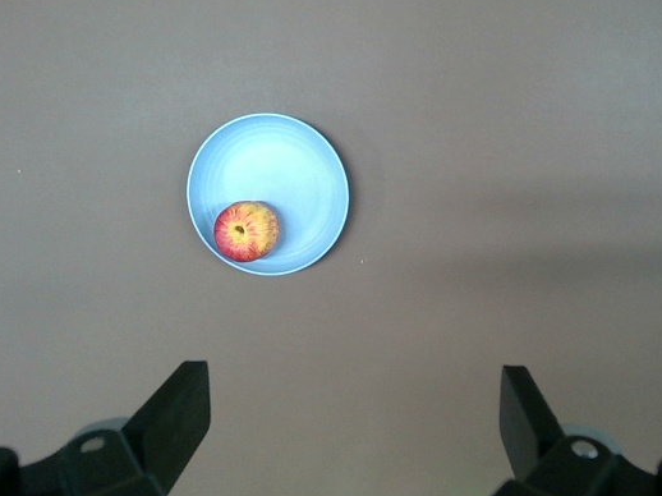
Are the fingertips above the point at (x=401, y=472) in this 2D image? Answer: Yes.
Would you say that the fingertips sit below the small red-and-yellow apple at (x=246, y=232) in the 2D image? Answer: Yes.
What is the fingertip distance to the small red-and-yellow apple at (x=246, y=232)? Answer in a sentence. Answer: Measured from the fingertips, the small red-and-yellow apple at (x=246, y=232) is 44.0 centimeters away.
